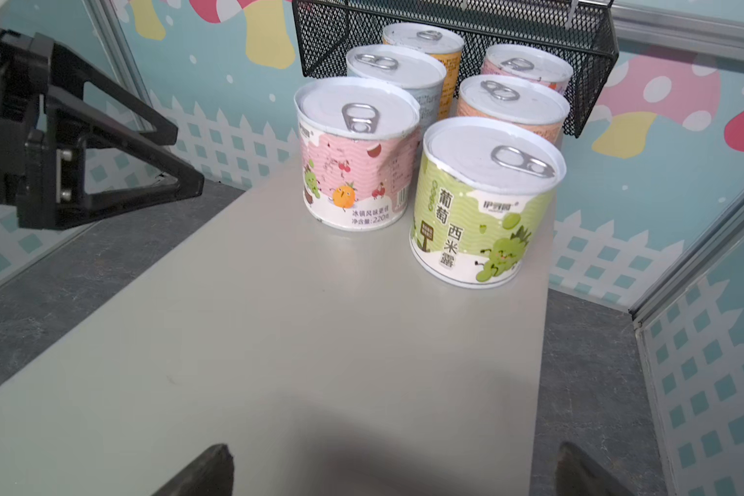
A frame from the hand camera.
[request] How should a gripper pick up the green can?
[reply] Grip it around its sides, keeping it upright and avoiding the pull tab.
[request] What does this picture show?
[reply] Several colorful pull-tab cans stand at the far end of a plain grey surface, with a black wire basket behind them and a black gripper at the left.
[request] how far up or down should you move the gripper, in its own frame, to line up on the green can @ (485, 203)?
[reply] up: 4.8 cm
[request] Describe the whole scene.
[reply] A group of cans with bright cartoon fruit labels and silvery pull-tab lids stands on a smooth grey surface, near a black mesh basket. A black gripper reaches in from the left, and dark shapes show at the bottom edge. The surrounding panels are light blue with mushrooms and white picket fences, and the floor is dark grey.
